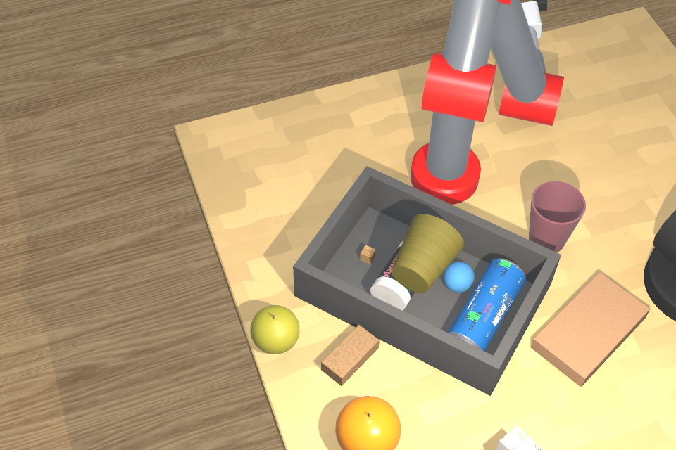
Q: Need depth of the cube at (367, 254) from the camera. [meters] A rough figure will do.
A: 1.4 m
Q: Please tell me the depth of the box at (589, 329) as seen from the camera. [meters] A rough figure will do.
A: 1.3 m
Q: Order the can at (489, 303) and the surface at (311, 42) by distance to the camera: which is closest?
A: The can at (489, 303)
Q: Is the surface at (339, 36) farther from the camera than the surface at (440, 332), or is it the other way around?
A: The surface at (339, 36)
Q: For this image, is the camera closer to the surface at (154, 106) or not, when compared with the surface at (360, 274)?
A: No
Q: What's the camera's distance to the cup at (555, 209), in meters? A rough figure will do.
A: 1.4 m
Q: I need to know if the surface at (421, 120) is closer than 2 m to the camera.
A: Yes
